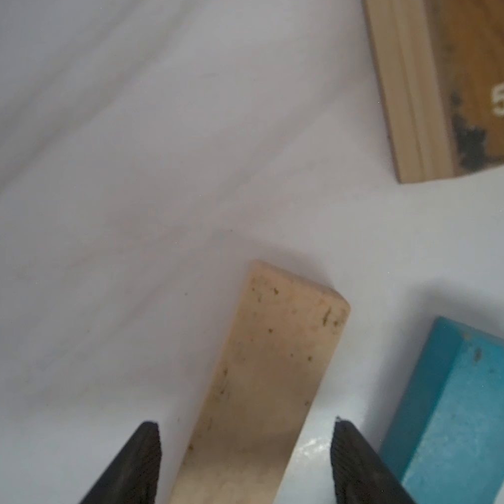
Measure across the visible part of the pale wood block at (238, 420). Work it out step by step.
True size ≈ 2.9 cm
Opposite edges: (202, 407), (296, 441)
Apparent size = √((296 - 202)² + (441 - 407)²) = 100 px
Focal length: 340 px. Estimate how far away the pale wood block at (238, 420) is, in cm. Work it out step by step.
Depth = focal length × true size / apparent size = 340 × 2.9 / 100 = 9.9 cm
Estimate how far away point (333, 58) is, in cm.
9.4
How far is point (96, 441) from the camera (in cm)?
11.2
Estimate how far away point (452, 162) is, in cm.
7.1
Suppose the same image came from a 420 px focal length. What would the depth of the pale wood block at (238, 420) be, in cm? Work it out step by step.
Depth = focal length × true size / apparent size = 420 × 2.9 / 100 = 12.2 cm
